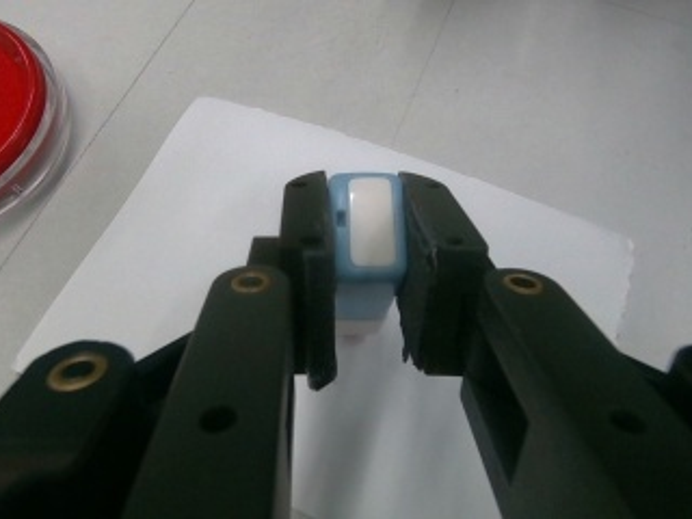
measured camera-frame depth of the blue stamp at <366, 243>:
10.1 centimeters
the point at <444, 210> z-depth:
9.7 centimeters
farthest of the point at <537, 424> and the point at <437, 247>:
the point at <437, 247>
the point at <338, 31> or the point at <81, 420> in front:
the point at <81, 420>
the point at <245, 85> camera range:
16.2 centimeters
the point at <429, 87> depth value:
16.6 centimeters
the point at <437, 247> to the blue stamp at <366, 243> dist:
2.1 centimeters
